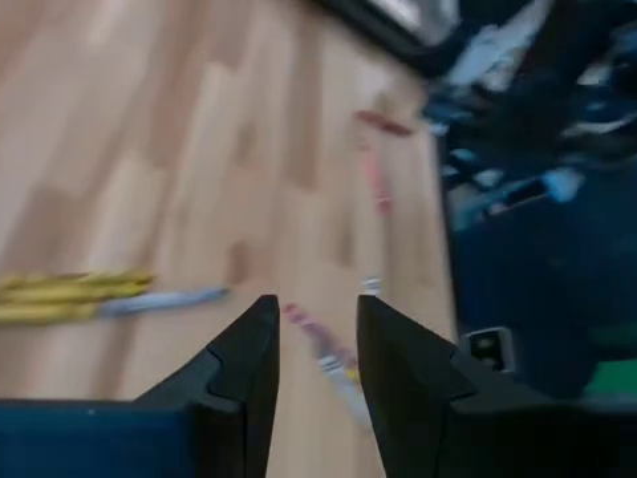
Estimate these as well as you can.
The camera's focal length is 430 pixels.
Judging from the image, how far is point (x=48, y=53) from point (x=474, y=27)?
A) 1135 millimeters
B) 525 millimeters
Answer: B
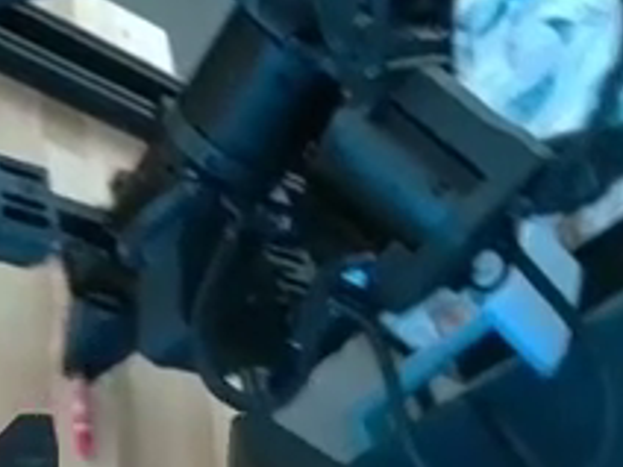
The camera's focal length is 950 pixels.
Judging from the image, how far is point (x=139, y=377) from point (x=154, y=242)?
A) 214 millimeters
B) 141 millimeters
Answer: B
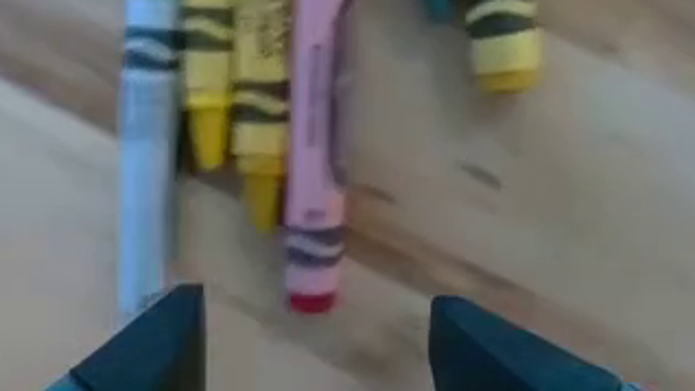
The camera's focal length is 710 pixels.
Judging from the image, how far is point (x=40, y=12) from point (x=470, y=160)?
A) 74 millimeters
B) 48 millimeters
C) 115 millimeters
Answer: A
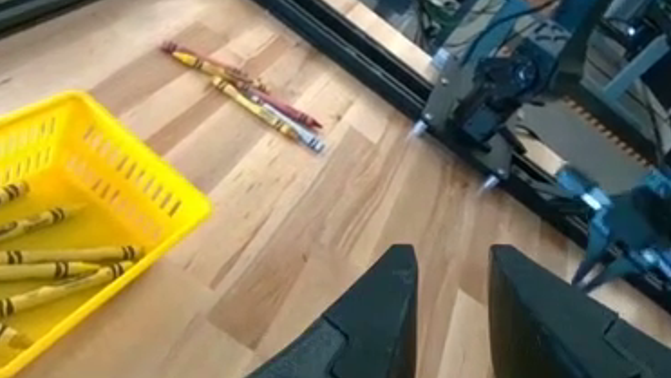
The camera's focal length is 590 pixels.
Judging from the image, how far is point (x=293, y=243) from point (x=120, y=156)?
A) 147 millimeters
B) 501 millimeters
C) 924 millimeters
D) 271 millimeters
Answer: A
